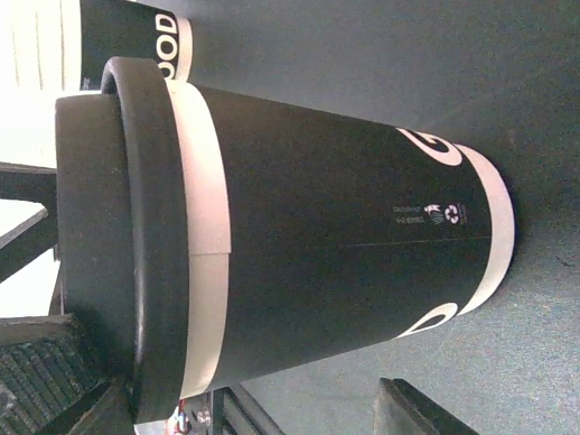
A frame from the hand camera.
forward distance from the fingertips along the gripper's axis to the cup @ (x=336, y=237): 0.5 inches
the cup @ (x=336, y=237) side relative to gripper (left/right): right
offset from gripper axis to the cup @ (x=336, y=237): 0.7 inches to the right / 1.3 inches up
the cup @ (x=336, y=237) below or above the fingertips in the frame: above
